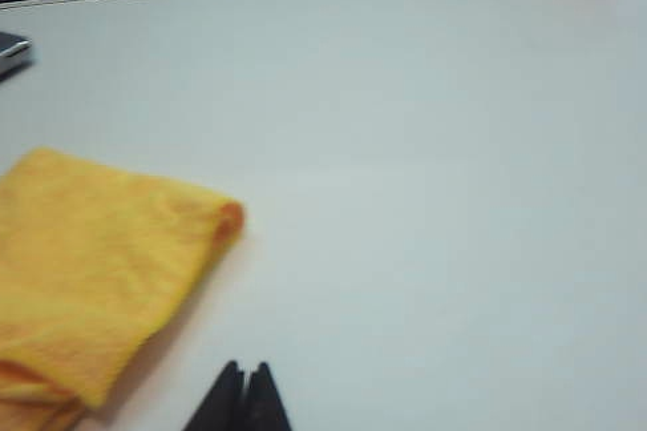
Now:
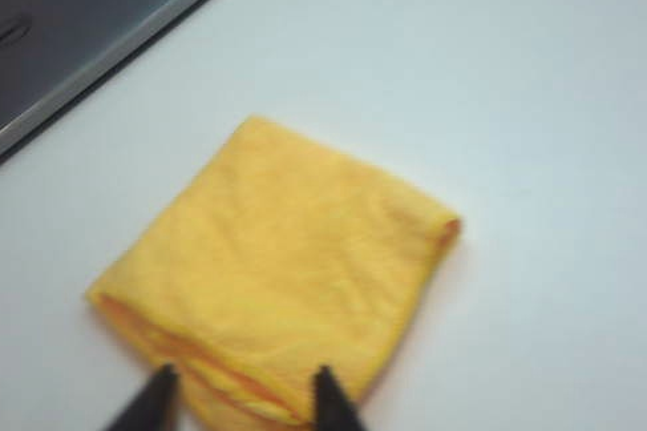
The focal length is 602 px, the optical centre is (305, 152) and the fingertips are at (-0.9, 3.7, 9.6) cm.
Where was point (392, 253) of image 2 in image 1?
[174, 240]
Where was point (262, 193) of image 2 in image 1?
[42, 210]
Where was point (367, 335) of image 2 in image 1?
[143, 310]
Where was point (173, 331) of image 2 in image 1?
out of view
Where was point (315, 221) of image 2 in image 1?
[98, 227]
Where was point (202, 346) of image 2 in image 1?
out of view
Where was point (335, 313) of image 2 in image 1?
[112, 299]
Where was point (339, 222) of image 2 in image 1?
[123, 225]
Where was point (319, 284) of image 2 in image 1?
[96, 276]
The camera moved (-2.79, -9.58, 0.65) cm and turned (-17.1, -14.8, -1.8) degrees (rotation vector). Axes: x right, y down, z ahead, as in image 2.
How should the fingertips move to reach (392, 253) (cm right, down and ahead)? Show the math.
In image 1: (174, 240)
Lens distortion: small
Corrected for the turn = (174, 240) rotated by (17.1, 14.8, 1.8) degrees = (333, 56)
Shift in y = 56 − 253 = -197 px
Pixels from centre = 56 − 152 = -96 px
Depth = (focal length × move down − pixels from centre × move ahead) ÷ shift = (602 × (-9.58) − (-96) × 0.65) ÷ (-197) = (-5767.16 − (-62.4)) ÷ (-197) = -5704.76 ÷ (-197) = 29.0 cm
Right of the camera = (x − centre x) × depth ÷ focal length = (392 − 305) × 29.0 ÷ 602 = 4.2 cm
Down from the camera = (y − centre y) × depth ÷ focal length = (253 − 152) × 29.0 ÷ 602 = 4.9 cm
From the fingertips = (right, down, depth) − fingertips = (4.2, 4.9, 29.0) − (-0.9, 3.7, 9.6) = (5.1, 1.2, 19.4) cm
Between the fingers? no
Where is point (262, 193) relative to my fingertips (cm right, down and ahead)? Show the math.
In image 1: (42, 210)
Lens distortion: small
Corrected for the turn = (42, 210) rotated by (17.1, 14.8, 1.8) degrees = (211, 24)
Shift in y = 24 − 193 = -169 px
Pixels from centre = 24 − 152 = -128 px
Depth = (focal length × move down − pixels from centre × move ahead) ÷ shift = (602 × (-9.58) − (-128) × 0.65) ÷ (-169) = (-5767.16 − (-83.2)) ÷ (-169) = -5683.96 ÷ (-169) = 33.6 cm
Right of the camera = (x − centre x) × depth ÷ focal length = (262 − 305) × 33.6 ÷ 602 = -2.4 cm
Down from the camera = (y − centre y) × depth ÷ focal length = (193 − 152) × 33.6 ÷ 602 = 2.3 cm
From the fingertips = (right, down, depth) − fingertips = (-2.4, 2.3, 33.6) − (-0.9, 3.7, 9.6) = (-1.5, -1.4, 24.0) cm
Between the fingers? no
